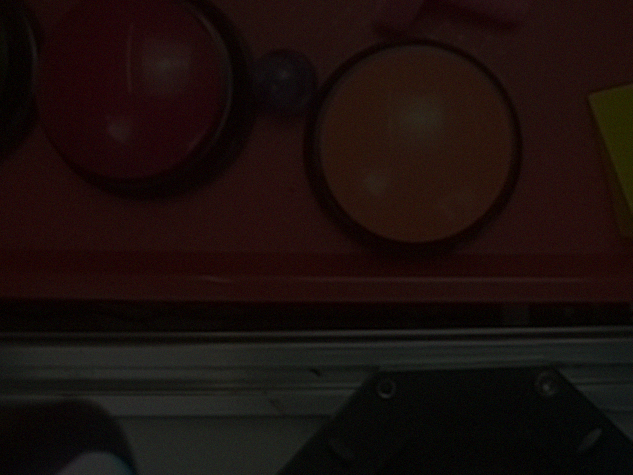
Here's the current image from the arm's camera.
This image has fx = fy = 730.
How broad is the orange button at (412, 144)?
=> It's about 85 millimetres across.
